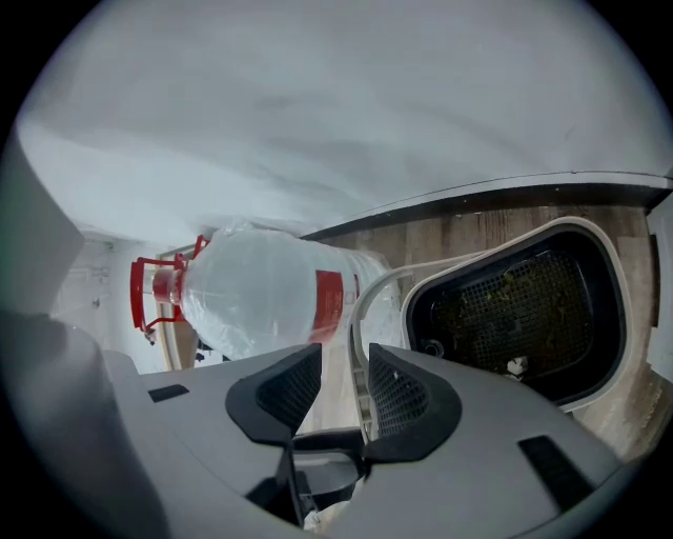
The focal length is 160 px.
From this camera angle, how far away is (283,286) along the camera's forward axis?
0.769 ft

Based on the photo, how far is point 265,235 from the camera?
25.2 centimetres

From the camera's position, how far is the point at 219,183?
28.6 cm

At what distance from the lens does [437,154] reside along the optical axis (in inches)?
6.72

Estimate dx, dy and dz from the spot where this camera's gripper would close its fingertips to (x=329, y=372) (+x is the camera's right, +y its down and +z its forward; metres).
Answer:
(-0.048, 0.396, 0.491)

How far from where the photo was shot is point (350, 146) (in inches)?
7.47

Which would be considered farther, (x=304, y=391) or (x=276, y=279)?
(x=276, y=279)

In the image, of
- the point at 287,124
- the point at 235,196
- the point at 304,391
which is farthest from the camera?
the point at 235,196

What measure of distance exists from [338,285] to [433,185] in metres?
0.255

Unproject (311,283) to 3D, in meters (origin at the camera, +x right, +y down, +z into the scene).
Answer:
(-0.052, 0.030, 0.265)

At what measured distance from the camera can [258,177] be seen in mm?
274

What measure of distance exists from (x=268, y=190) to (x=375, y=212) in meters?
0.260

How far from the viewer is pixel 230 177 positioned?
26.7 cm

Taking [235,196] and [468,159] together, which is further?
[235,196]

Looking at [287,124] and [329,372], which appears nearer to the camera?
[287,124]

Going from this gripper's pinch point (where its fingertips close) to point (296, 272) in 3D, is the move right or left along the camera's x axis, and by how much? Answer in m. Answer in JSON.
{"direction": "left", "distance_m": 0.069}

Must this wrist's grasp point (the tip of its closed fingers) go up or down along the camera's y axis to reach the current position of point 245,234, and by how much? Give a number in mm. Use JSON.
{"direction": "up", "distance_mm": 104}

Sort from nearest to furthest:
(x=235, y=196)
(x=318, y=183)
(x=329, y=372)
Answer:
(x=318, y=183), (x=235, y=196), (x=329, y=372)

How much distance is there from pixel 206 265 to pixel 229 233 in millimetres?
66

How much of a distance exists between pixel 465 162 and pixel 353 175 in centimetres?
17.8

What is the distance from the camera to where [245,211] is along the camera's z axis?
1.494ft

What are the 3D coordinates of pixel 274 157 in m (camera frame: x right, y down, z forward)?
(-0.110, -0.176, 0.218)

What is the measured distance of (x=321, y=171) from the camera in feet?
0.828

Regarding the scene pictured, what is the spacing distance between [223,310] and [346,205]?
33.3 cm

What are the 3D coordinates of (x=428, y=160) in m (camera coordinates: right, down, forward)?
(0.123, -0.151, 0.188)

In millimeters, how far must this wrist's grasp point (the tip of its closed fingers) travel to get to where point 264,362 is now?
50

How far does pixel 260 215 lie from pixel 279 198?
6.79 inches
